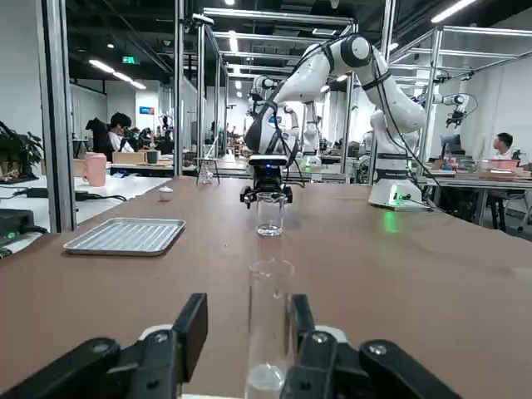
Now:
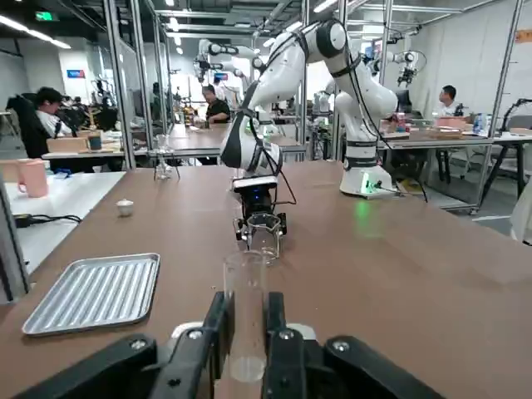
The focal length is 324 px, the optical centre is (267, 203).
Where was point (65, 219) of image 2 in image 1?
[114, 198]
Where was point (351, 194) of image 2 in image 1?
[378, 205]
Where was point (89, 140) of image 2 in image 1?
[147, 154]
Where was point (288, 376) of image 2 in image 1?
on the gripper
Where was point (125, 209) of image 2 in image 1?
[165, 194]
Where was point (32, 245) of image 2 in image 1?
[84, 210]
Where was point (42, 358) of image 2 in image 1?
[75, 264]
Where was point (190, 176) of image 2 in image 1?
[229, 184]
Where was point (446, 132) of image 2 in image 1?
[497, 173]
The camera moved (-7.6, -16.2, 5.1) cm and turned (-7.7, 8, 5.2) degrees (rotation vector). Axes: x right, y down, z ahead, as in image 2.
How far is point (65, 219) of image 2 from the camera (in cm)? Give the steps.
Same point in image 1: (114, 198)
Lens distortion: small
With the camera's turn undone = (114, 198) rotated by (7.7, -8, -5.2) degrees = (51, 169)
Shift in y = 169 - 219 = -50 px
Pixels from centre = 169 - 203 = -34 px
Depth = (focal length · move down - pixels from centre · move ahead) / shift = (324 · (-16.2) - (-34) · 5.1) / (-50) = (-5248.8 - (-173.4)) / (-50) = -5075.4 / (-50) = 101.5 cm
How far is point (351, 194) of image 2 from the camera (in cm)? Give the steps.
Same point in image 1: (378, 205)
Lens distortion: small
With the camera's turn undone = (378, 205) rotated by (7.7, -8, -5.2) degrees = (328, 154)
Shift in y = 154 - 194 = -40 px
Pixels from centre = 154 - 203 = -49 px
Depth = (focal length · move down - pixels from centre · move ahead) / shift = (324 · (-16.2) - (-49) · 5.1) / (-40) = (-5248.8 - (-249.9)) / (-40) = -4998.9 / (-40) = 125.0 cm
